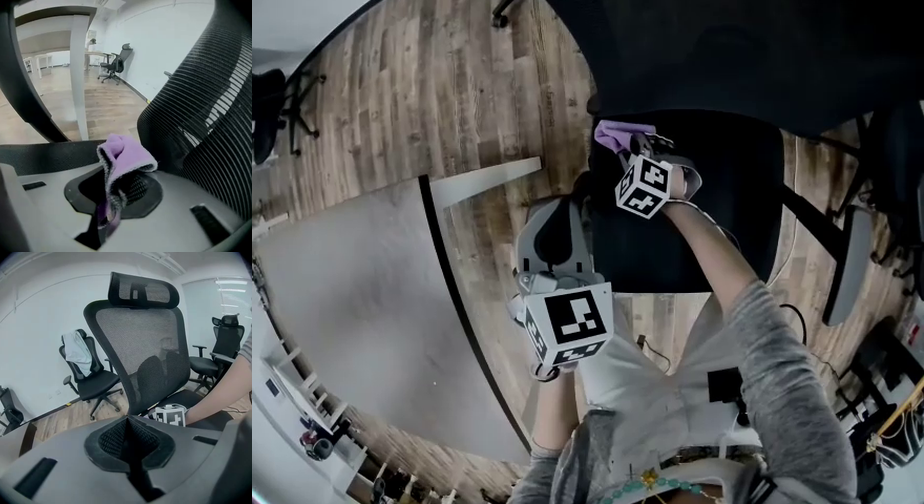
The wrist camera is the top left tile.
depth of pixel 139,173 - 0.07 metres
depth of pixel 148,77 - 1.33 metres
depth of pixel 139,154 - 0.08 metres
